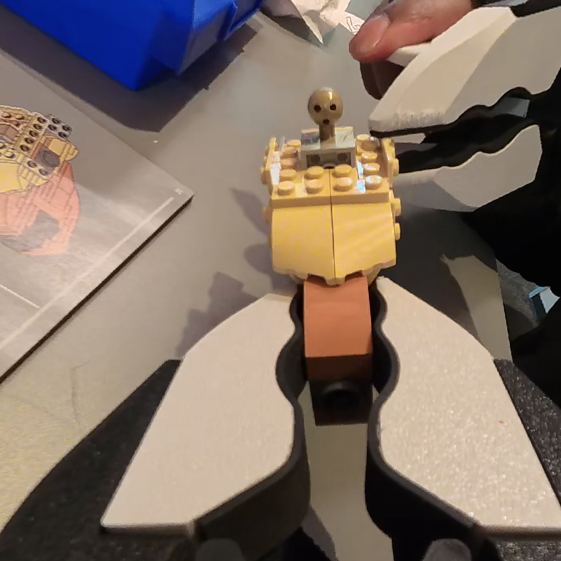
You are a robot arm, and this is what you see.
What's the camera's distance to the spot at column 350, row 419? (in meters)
0.112 m
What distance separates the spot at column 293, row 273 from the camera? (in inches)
4.6 in
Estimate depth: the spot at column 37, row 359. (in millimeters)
150 mm
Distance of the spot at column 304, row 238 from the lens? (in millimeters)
115 mm
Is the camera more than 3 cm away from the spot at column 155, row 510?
Yes
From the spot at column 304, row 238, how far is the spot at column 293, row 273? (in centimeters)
0.9 cm
